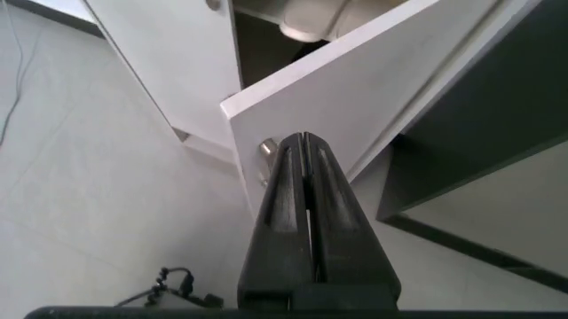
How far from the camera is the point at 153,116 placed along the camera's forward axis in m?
0.927

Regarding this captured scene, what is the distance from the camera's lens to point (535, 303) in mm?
807

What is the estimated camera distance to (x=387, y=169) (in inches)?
38.55

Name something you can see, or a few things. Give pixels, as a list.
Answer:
- light floor [98,221]
- open cabinet door [364,80]
- dark cabinet [480,115]
- pale slipper [312,18]

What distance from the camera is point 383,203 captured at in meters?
0.905
